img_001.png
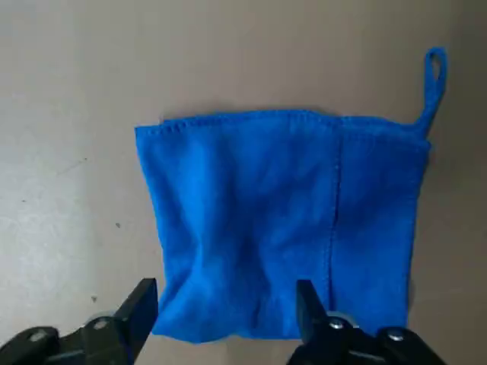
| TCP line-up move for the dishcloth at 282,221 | right by 0.032m, up by 0.028m |
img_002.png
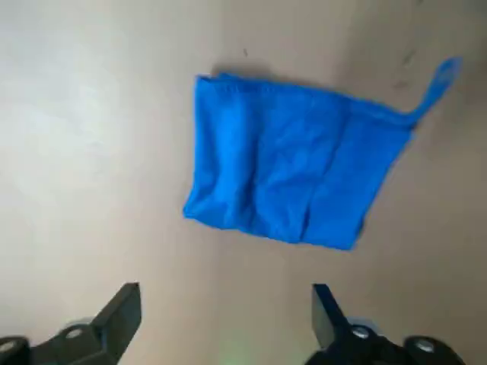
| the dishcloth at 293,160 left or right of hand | right |
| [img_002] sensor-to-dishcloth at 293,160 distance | 0.258m |
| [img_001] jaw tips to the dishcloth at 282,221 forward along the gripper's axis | 0.033m |
